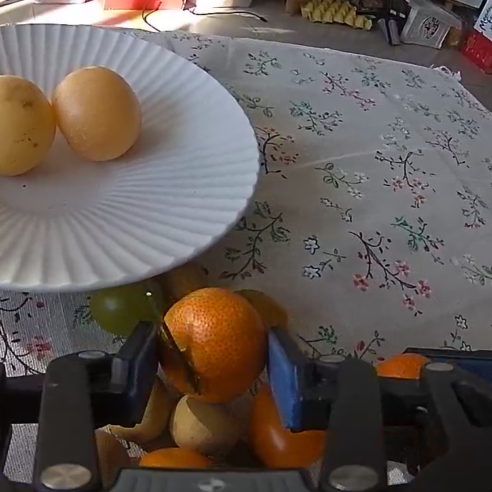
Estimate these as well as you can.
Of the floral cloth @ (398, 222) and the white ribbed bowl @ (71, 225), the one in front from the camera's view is the white ribbed bowl.
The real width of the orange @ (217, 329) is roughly 2.7 centimeters.
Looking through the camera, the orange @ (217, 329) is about 11.7 centimeters away.
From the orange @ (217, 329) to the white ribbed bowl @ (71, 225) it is 7.8 centimeters.
